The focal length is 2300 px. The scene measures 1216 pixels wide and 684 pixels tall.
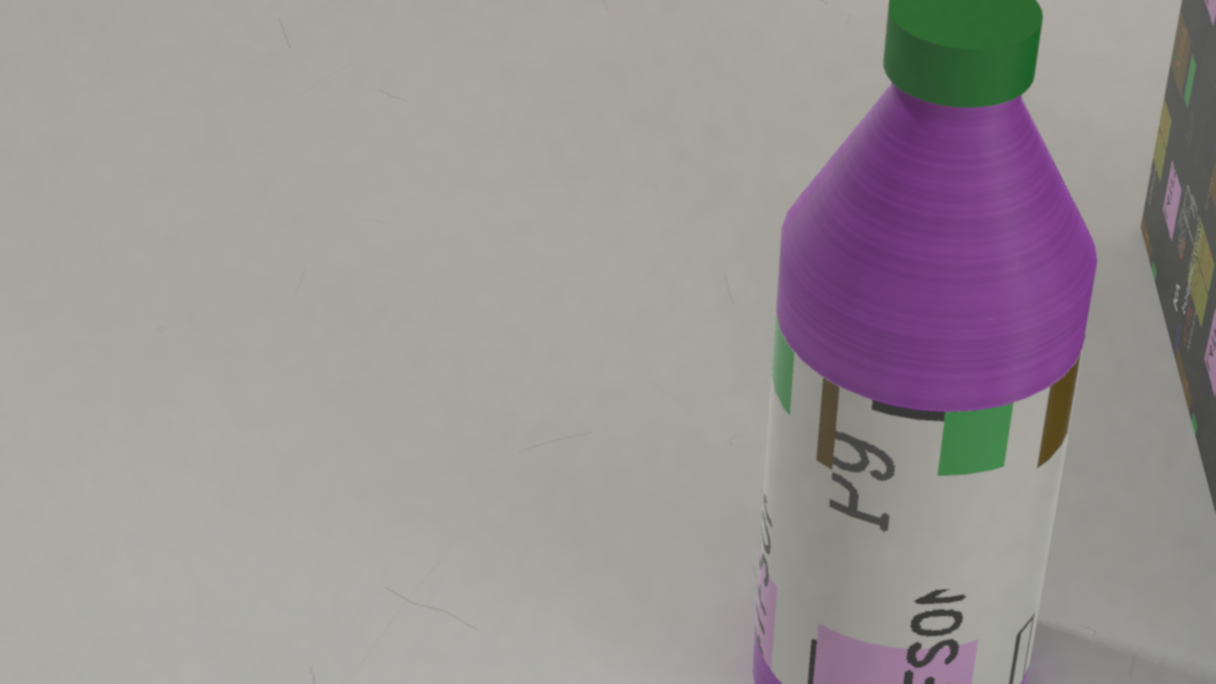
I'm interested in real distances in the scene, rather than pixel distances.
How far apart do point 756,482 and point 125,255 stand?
0.212 meters

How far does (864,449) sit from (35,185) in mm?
348

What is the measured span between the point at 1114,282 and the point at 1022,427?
0.742 ft

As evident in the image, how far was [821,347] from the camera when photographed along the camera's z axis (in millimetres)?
472

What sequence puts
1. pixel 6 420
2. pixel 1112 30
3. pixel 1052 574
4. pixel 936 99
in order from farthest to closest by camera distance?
pixel 1112 30 > pixel 6 420 > pixel 1052 574 > pixel 936 99

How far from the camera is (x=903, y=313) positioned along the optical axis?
0.457 meters

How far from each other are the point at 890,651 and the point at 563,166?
0.884ft

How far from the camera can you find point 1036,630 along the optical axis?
573mm

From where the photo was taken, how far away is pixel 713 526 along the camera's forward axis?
0.602 m

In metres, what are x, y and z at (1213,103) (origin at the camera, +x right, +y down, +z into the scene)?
(0.163, -0.064, 0.620)

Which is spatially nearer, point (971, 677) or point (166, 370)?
point (971, 677)

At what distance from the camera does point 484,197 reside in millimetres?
722

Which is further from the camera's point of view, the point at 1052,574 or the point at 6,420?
the point at 6,420

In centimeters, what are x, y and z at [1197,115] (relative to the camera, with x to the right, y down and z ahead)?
(16.4, -6.3, 63.8)

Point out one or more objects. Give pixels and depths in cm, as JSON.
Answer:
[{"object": "bottle", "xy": [923, 370], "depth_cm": 46.1}]

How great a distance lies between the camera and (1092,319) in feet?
2.212

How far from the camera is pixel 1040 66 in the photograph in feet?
2.585

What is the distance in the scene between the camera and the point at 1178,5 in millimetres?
822
